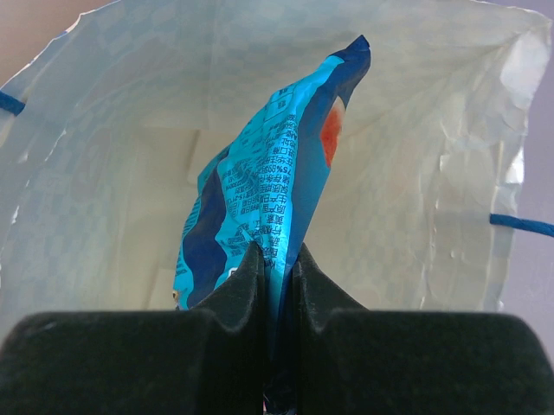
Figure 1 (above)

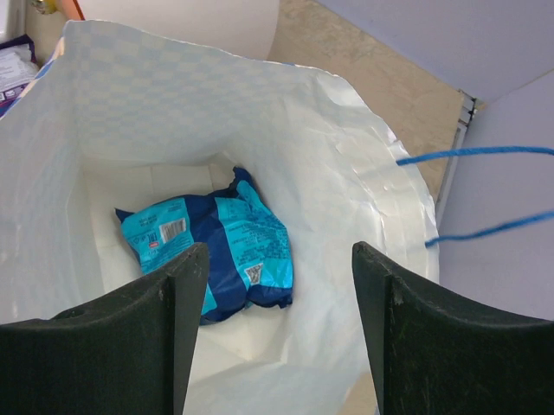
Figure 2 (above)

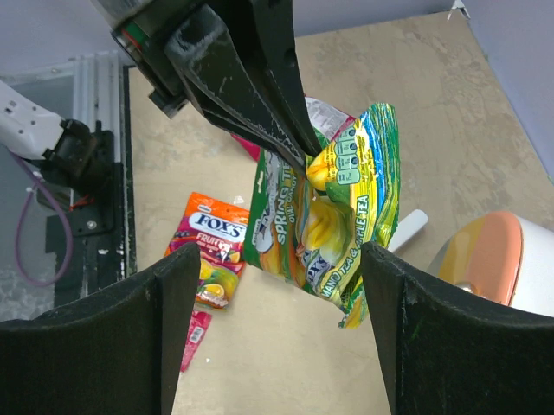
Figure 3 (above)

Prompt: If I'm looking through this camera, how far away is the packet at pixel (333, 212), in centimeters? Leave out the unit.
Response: 20.1

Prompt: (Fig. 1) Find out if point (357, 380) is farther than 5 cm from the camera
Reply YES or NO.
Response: NO

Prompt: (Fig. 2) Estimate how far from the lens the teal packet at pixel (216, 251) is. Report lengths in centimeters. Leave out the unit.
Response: 38.0

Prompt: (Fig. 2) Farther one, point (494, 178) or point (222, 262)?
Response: point (494, 178)

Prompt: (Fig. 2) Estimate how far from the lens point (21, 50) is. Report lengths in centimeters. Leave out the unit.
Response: 39.1

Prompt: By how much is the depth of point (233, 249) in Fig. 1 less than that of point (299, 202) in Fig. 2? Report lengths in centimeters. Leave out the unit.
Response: 21.2

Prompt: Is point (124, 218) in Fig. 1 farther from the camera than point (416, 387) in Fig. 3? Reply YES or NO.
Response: YES

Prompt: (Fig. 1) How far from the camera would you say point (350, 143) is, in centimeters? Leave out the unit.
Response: 34.3

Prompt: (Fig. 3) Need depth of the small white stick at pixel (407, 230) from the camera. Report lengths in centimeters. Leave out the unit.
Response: 50.8

